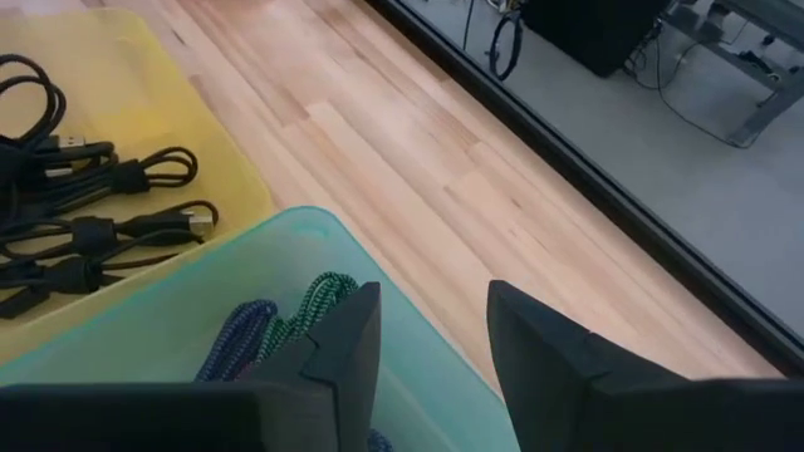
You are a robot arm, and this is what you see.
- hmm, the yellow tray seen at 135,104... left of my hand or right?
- left
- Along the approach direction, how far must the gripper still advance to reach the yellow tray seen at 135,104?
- 8.0 in
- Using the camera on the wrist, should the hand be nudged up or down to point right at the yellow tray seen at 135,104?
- up
